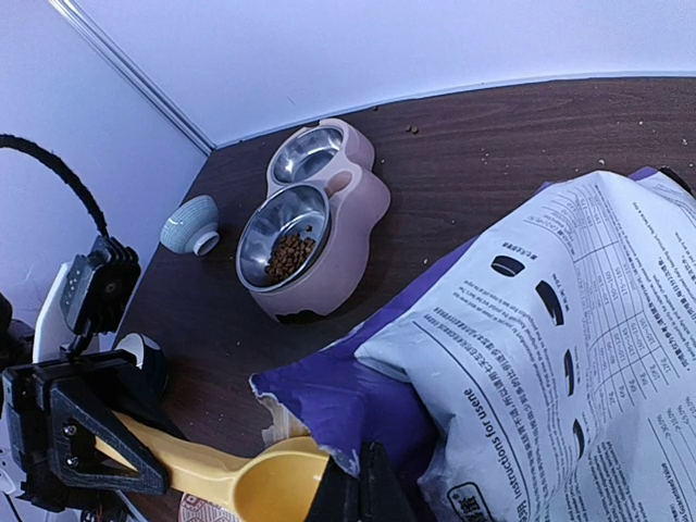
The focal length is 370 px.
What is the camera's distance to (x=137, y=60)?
631 mm

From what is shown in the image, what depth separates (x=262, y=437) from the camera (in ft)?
1.16

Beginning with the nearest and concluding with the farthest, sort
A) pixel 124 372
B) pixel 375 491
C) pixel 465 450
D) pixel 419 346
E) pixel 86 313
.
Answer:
pixel 375 491
pixel 465 450
pixel 419 346
pixel 86 313
pixel 124 372

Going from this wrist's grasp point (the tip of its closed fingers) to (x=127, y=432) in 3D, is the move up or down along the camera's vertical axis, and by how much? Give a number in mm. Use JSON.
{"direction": "down", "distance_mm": 33}

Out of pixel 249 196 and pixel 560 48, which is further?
pixel 249 196

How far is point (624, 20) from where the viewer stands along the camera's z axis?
31.5cm

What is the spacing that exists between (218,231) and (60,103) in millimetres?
450

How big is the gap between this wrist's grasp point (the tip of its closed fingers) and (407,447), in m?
0.01

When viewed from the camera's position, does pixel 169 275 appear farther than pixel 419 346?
Yes

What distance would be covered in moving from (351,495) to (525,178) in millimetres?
376

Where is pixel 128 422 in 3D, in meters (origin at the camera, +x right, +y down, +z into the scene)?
(-0.122, 0.089, 0.161)

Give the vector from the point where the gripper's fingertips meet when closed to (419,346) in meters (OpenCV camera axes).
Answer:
(0.020, -0.026, 0.026)

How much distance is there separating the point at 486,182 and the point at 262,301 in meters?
0.28

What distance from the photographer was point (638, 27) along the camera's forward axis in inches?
12.29

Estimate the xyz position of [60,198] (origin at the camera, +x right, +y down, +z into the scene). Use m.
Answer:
(-0.573, -0.118, 0.557)

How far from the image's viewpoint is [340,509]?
0.06 meters

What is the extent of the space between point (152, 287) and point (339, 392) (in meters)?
0.65

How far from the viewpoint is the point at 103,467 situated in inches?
5.85

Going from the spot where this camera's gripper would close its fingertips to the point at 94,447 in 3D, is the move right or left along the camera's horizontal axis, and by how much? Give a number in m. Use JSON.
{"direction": "left", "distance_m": 0.148}

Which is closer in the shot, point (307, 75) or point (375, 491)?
point (375, 491)

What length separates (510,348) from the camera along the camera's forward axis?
0.12m

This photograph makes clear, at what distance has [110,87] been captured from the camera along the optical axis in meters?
0.63

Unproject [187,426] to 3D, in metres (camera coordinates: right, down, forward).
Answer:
(-0.214, 0.217, 0.410)

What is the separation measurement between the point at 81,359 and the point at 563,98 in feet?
1.83

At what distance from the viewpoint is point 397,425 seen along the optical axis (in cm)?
9.7

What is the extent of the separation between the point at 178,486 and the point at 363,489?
0.428 feet

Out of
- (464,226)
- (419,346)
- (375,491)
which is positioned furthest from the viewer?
(464,226)
